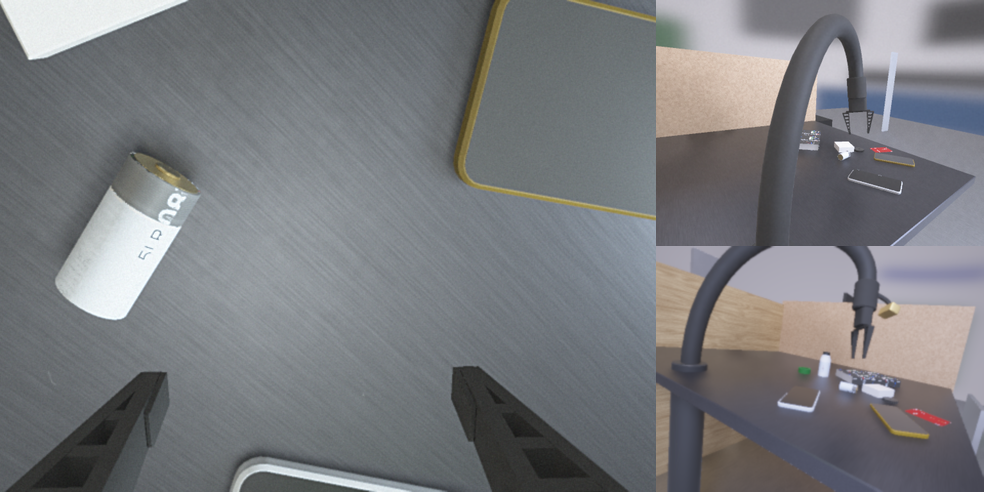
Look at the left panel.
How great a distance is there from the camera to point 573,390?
288mm

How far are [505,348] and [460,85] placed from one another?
0.108 metres

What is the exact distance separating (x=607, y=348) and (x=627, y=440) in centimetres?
4.9

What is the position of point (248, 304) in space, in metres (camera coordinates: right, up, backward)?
(-0.030, -0.022, -0.251)

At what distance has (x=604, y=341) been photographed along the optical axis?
11.15 inches

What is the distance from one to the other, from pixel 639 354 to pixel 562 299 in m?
0.047

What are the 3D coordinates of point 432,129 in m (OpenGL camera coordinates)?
(0.037, 0.042, -0.244)

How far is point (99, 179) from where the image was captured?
0.750 feet

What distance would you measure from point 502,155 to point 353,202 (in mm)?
56

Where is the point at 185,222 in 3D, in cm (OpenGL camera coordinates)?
(-5.0, 0.9, -23.8)

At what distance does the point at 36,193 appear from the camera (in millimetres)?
227

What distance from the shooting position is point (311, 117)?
0.771 ft

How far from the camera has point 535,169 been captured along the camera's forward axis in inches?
9.69

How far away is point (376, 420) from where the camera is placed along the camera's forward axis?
275 mm

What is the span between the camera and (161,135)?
0.228 m

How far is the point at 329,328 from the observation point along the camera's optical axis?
0.852ft
